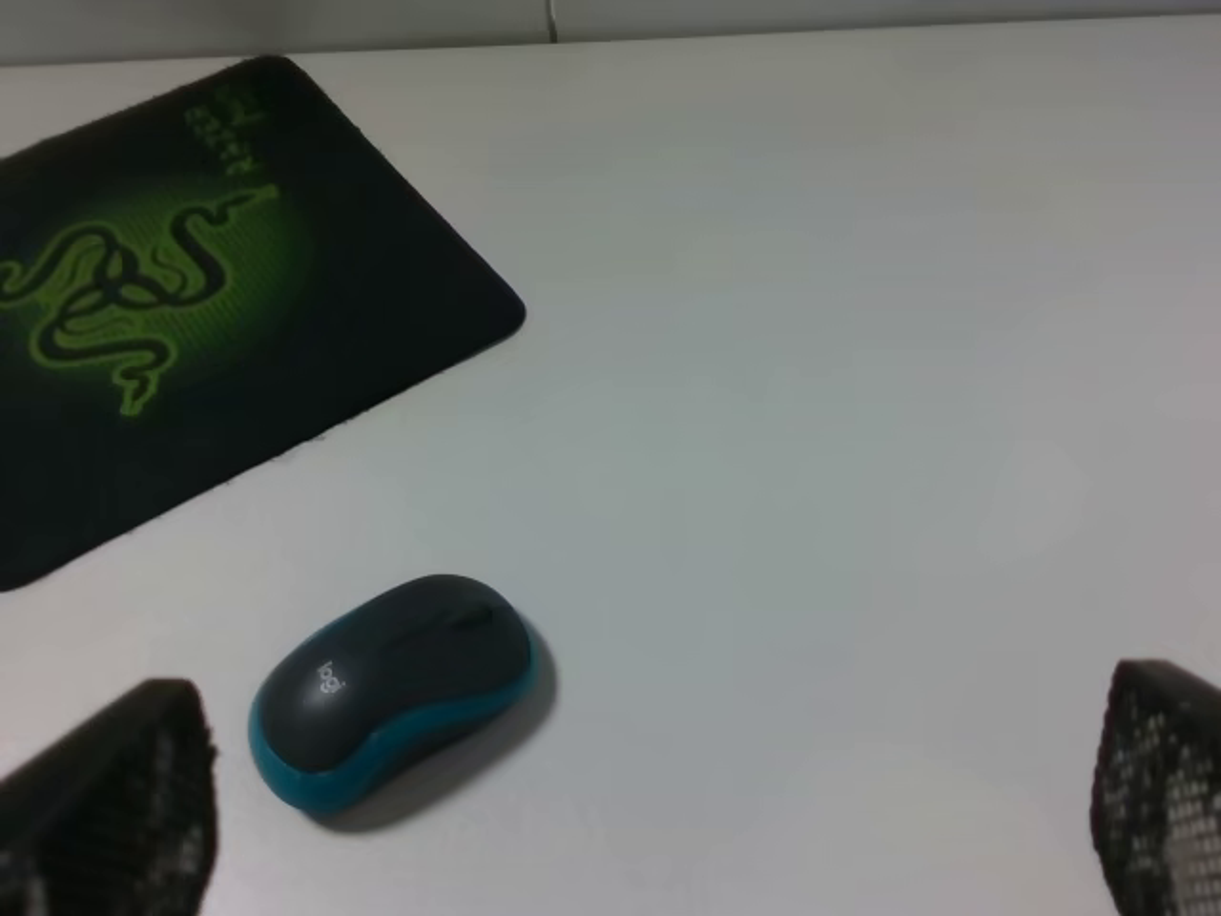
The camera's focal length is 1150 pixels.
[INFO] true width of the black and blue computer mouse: 5.3 centimeters
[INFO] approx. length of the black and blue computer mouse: 9.7 centimeters
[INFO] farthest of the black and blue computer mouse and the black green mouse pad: the black green mouse pad
